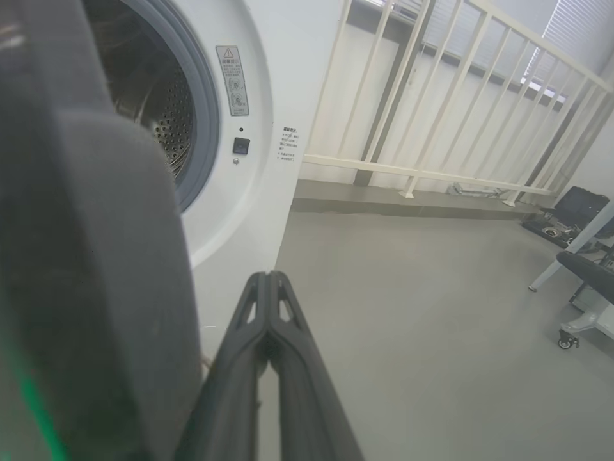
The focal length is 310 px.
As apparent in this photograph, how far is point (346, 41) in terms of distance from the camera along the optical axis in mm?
1372

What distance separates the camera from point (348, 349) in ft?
2.63

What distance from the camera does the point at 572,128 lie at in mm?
2177

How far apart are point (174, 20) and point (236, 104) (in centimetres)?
11.2

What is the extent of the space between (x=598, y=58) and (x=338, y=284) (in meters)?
2.40

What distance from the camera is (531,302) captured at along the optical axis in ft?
4.24

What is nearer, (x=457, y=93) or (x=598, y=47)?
(x=457, y=93)

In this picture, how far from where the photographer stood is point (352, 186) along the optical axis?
6.177 feet

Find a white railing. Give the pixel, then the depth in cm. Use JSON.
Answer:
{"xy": [443, 97], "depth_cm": 167.5}

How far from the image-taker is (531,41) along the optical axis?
5.313 ft

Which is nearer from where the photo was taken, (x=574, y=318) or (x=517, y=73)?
(x=574, y=318)

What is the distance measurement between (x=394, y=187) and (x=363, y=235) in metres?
0.62

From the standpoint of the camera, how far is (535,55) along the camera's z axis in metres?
1.75

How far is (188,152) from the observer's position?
41.9 centimetres

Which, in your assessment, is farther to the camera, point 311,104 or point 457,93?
point 457,93

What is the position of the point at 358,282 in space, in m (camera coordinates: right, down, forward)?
(0.176, 0.181, 1.103)

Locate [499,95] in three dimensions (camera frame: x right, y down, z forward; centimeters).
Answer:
(103.6, -72.8, 180.1)

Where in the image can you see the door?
(28, 255)

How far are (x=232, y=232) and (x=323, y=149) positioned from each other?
47.77 inches
